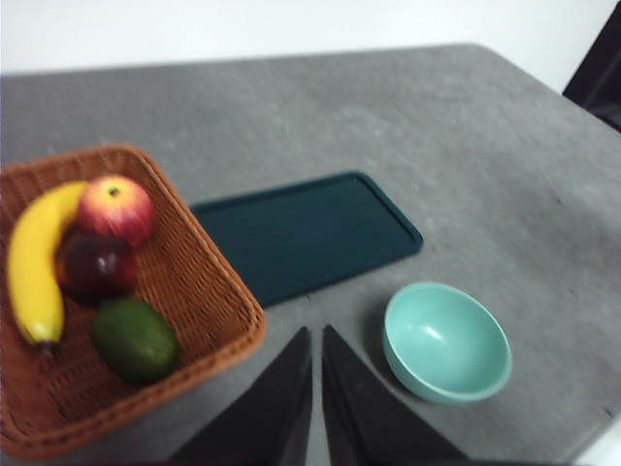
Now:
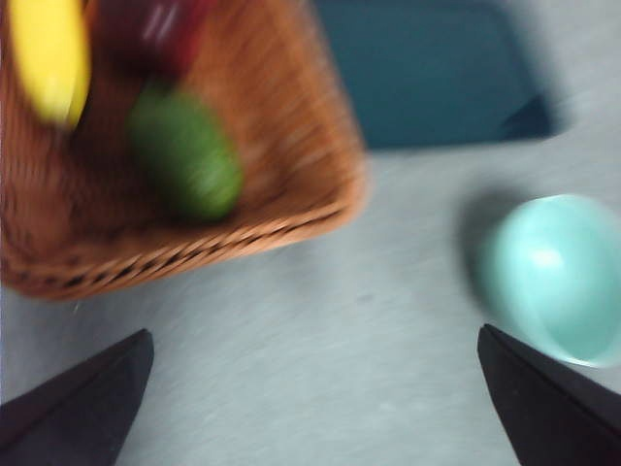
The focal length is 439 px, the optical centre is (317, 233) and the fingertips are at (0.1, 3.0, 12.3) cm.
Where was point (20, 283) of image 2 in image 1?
[26, 449]
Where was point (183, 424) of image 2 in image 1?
out of view
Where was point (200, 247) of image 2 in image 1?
[149, 392]
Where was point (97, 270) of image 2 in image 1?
[78, 427]
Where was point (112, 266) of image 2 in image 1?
[88, 423]
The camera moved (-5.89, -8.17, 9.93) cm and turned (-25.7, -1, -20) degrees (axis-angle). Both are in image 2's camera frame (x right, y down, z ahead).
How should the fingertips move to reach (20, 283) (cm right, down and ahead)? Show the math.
Match in image 1: (26, 449)
Lens distortion: small
Without the rotation = (26, 449) rotated by (25.7, 1, 20) degrees = (34, 139)
Parallax in y = 139 - 283 = -144 px
Pixels from centre = 139 - 233 = -94 px
Depth = (focal length * move down - pixels from centre * move ahead) / parallax = (439 * (-8.17) - (-94) * 9.93) / (-144) = (-3586.63 - (-933.42)) / (-144) = -2653.21 / (-144) = 18.4 cm
Right of the camera = (x - centre x) * depth / focal length = (20 - 317) * 18.4 / 439 = -12.4 cm
Down from the camera = (y - centre y) * depth / focal length = (283 - 233) * 18.4 / 439 = 2.1 cm
Offset = (right, down, depth) - fingertips = (-12.4, 2.1, 18.4) - (0.1, 3.0, 12.3) = (-12.5, -0.9, 6.1) cm
Is that point where the fingertips would close? no
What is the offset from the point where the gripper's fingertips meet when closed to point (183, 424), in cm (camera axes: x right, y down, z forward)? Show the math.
Match in image 1: out of view, so can't triangulate
Depth by eye: about 25.3 cm
Right of the camera: about -7.6 cm
Down from the camera: about 10.9 cm
Offset = (right, down, depth) - fingertips = (-7.6, 10.9, 25.3) - (0.1, 3.0, 12.3) = (-7.7, 7.9, 13.0) cm
Is that point where the fingertips would close? no
